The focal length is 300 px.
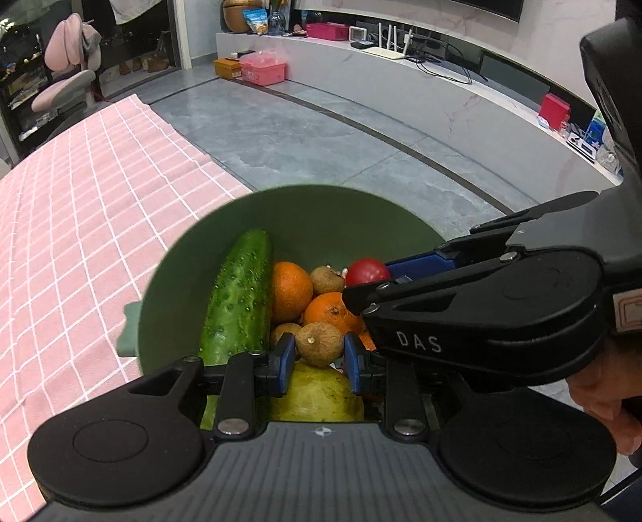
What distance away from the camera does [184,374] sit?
0.083 m

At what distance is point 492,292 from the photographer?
2.99 inches

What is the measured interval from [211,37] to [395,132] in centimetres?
214.9

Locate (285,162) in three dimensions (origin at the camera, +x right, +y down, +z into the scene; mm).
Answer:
(-150, -399, 1082)

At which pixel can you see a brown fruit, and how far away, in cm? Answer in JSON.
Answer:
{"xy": [319, 343], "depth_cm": 14.9}

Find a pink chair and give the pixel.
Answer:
(66, 90)

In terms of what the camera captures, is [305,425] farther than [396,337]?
No

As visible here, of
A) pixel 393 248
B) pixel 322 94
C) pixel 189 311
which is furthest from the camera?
pixel 322 94

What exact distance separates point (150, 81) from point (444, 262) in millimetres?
2951

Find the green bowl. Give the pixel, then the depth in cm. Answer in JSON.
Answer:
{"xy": [176, 281], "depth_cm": 17.4}

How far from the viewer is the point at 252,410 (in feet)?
0.227

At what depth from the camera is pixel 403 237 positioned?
21.1 cm

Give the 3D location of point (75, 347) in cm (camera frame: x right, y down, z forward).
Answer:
(-23.4, 7.5, 20.2)

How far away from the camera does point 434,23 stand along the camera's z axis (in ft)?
3.470

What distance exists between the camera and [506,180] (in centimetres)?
111.7

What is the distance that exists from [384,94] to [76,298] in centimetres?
152.5

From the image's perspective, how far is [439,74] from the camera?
108.7 cm

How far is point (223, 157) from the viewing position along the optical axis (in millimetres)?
1106

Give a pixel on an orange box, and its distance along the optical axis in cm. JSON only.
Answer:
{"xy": [227, 66], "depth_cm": 170.6}

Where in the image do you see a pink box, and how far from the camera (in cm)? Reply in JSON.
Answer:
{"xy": [262, 68], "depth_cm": 153.0}

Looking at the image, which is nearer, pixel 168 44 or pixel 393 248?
pixel 393 248

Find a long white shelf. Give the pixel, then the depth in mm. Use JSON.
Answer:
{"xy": [441, 80], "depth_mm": 1056}

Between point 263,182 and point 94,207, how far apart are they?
72.5cm
